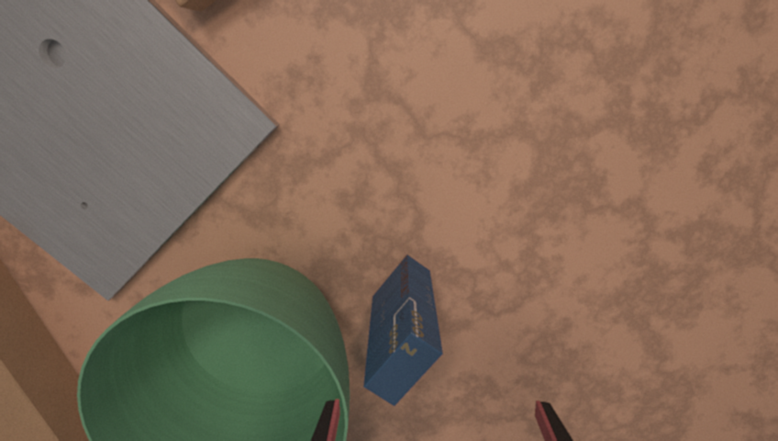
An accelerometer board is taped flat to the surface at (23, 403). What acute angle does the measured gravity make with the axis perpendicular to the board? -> approx. 1 deg
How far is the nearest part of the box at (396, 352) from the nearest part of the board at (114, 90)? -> approx. 10.3 centimeters
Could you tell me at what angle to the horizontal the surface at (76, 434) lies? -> approx. 90 deg
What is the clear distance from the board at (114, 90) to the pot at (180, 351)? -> approx. 2.4 centimeters
